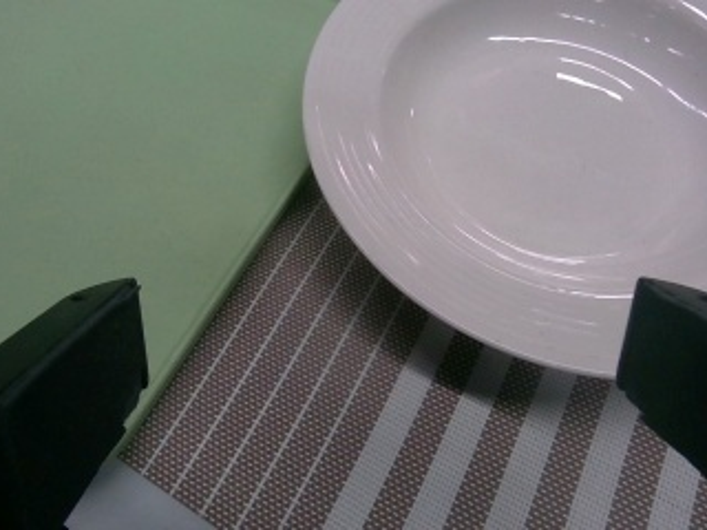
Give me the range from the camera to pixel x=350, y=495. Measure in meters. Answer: 0.160 meters.
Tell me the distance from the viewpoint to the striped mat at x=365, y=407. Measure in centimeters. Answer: 17.2 centimeters.
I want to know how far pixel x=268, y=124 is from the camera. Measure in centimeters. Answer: 22.4 centimeters.
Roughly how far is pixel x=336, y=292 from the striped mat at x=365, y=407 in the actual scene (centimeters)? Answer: 4.5 centimeters.
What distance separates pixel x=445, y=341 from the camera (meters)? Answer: 0.182 meters.
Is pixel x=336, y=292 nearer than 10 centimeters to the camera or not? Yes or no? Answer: No.
